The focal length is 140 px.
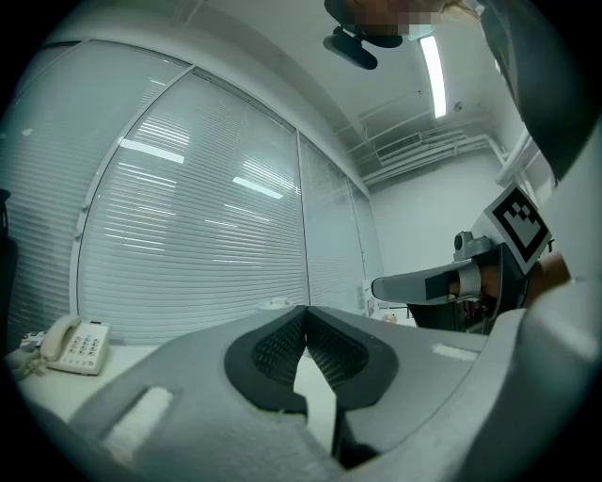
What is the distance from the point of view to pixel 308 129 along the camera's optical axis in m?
1.50

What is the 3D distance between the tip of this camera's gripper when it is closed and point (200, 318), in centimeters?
58.9

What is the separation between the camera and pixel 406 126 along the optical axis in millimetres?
1936

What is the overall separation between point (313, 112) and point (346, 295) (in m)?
2.63

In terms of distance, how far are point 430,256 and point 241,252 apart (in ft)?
9.87

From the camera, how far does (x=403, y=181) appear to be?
2567mm

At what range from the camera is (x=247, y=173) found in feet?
2.51

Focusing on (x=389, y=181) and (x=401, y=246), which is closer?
(x=401, y=246)

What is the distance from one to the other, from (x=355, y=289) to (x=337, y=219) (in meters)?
0.78

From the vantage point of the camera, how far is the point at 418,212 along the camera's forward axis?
2.31 meters

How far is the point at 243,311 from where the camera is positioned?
0.59m

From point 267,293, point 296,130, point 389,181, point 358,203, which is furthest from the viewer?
point 389,181

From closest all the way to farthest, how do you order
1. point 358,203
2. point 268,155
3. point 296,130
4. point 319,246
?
point 268,155 → point 319,246 → point 296,130 → point 358,203

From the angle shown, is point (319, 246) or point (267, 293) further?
point (319, 246)

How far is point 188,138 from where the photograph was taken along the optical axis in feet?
1.66

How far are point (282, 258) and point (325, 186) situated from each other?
3.270 ft

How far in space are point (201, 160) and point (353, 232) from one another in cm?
166.4

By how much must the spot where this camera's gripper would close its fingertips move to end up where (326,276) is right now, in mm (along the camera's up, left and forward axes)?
(-250, -189, 996)

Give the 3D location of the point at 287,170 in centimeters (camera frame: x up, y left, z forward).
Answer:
(52.8, 11.6, 103.8)

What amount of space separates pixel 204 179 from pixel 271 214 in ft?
1.35

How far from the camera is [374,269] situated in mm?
2126

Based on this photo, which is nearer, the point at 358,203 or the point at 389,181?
the point at 358,203

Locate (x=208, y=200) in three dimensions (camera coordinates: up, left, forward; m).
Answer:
(0.177, 0.431, 0.570)

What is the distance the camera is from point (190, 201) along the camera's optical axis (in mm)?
506

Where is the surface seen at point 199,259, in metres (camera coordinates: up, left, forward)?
(-0.085, 0.417, 0.501)

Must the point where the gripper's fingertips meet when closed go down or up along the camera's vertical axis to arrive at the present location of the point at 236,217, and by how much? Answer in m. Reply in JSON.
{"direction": "up", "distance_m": 0.157}

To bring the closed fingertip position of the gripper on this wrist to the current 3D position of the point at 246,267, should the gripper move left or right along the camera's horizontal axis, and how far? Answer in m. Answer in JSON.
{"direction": "left", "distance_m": 0.277}
